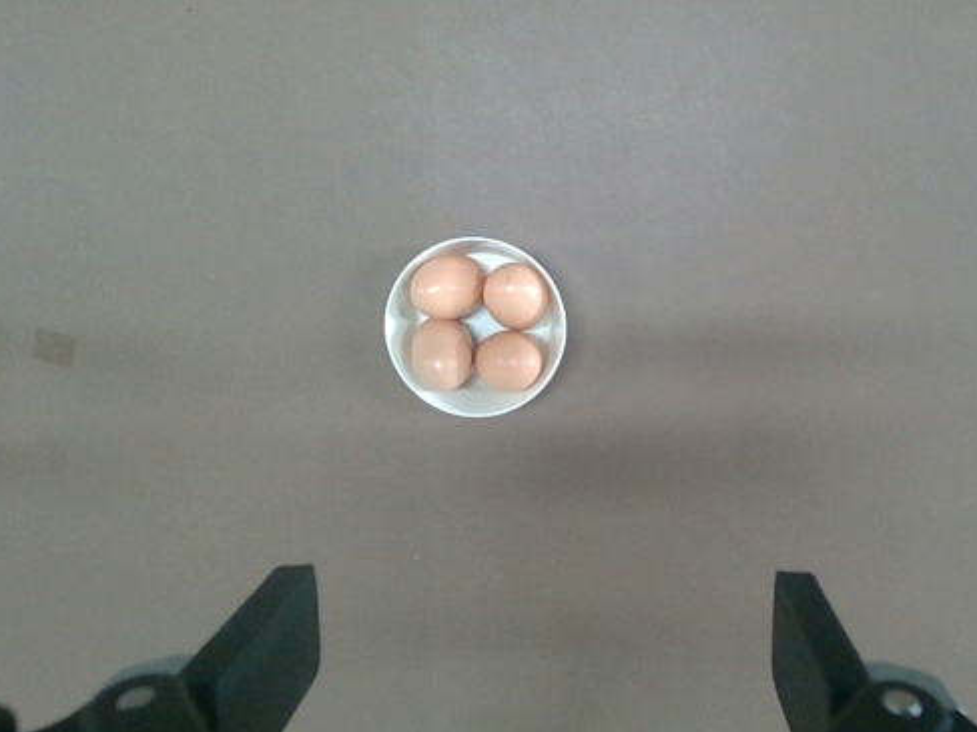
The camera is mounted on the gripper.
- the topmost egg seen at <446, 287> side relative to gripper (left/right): Left
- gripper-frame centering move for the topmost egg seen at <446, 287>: Left 8.8 cm / up 3.2 cm
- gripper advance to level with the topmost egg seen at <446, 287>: 34.5 cm
